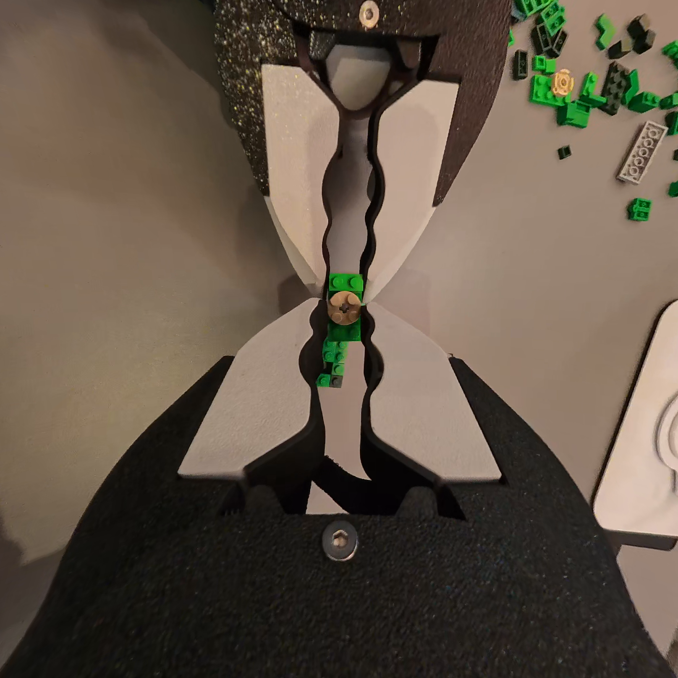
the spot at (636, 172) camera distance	23.2cm.
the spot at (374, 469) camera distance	7.5cm.
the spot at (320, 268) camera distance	13.8cm.
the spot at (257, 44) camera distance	9.4cm.
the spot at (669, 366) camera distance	28.1cm.
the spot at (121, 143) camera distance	15.8cm.
